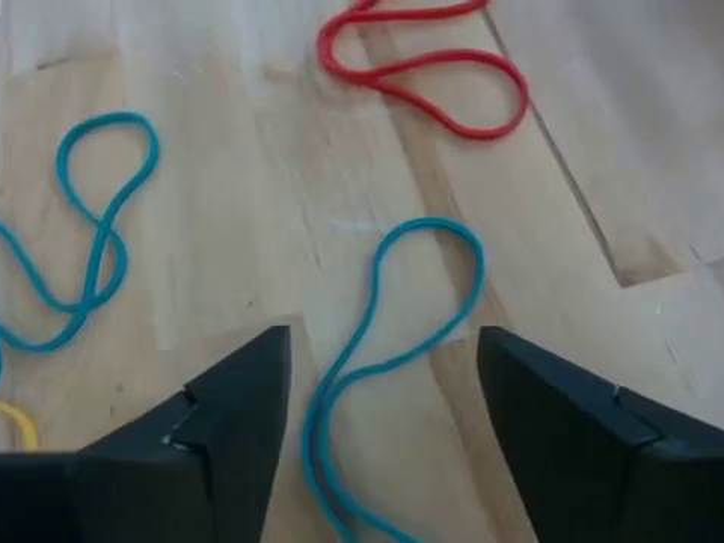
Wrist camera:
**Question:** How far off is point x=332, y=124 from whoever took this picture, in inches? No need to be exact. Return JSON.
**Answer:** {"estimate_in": 6}

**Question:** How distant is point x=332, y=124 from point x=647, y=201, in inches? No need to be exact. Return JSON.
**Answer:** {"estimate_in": 4}

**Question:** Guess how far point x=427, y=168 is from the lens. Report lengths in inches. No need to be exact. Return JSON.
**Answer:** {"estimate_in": 6}

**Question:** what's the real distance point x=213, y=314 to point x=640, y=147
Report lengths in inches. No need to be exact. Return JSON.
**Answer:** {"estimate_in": 5}

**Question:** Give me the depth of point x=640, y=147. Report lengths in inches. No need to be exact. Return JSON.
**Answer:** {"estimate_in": 6}

